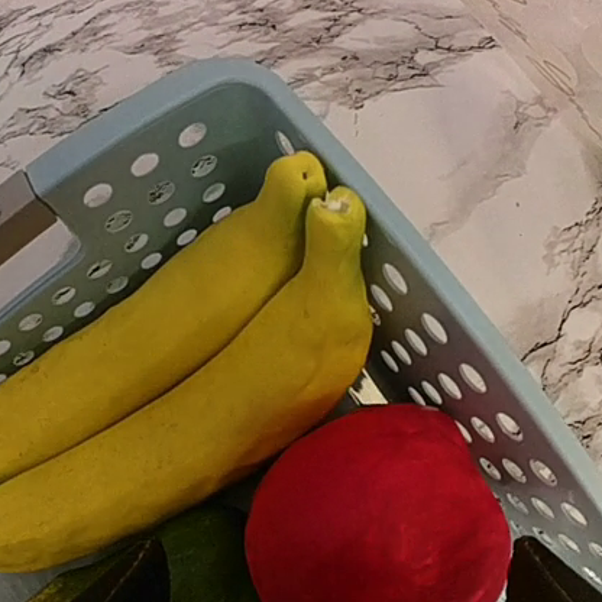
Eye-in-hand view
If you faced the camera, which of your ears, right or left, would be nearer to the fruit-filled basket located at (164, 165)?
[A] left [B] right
[B] right
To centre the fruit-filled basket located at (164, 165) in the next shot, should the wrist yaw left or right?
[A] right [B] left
[B] left
